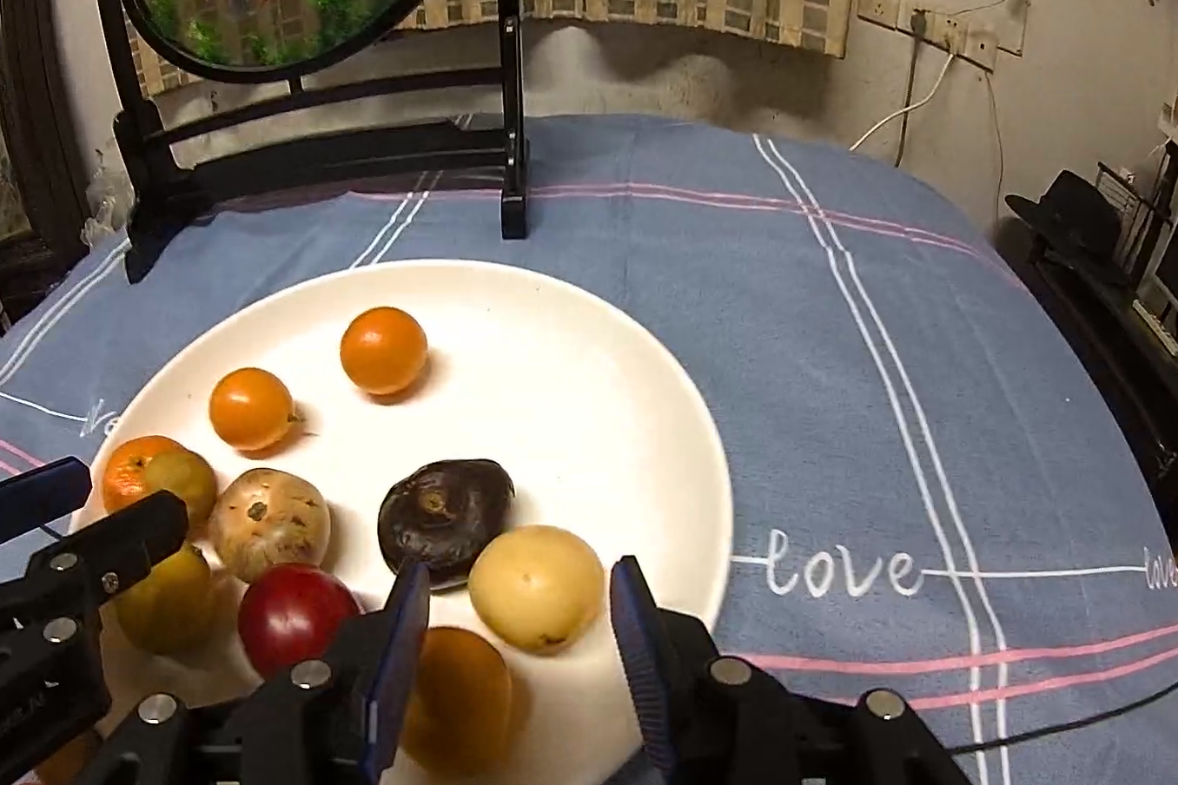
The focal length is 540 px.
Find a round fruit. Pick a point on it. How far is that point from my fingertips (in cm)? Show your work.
Where the fingertips would meet: at (526, 583), depth ≈ 12.9 cm
Round fruit: at (381, 346), depth ≈ 21.4 cm
Forward = object depth - fingertip depth = 21.4 - 12.9 = 8.5 cm
Right of the fingertips ≈ -5.9 cm
Down from the fingertips ≈ -7.4 cm
Straight-line distance = √(forward² + right² + down²) = √(8.5² + (-5.9)² + (-7.4)²) = 12.7 cm
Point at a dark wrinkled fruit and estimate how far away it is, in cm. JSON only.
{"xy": [440, 518], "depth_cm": 16.5}
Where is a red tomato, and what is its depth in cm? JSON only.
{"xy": [294, 608], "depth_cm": 13.1}
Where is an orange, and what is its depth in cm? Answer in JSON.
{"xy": [121, 486], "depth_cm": 16.1}
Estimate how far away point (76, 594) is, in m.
0.080
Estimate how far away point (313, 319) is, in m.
0.250
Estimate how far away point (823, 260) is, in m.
0.289
